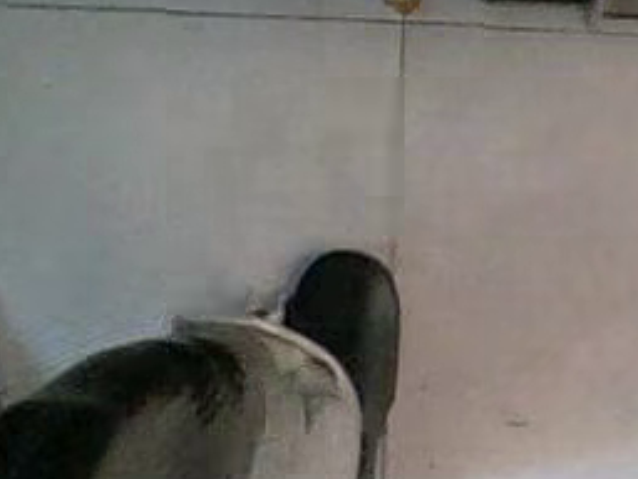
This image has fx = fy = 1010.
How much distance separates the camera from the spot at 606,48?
61.5 cm
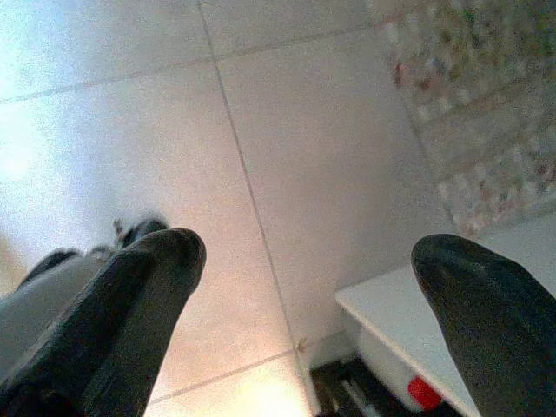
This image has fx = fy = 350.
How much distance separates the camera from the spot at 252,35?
64.7 cm
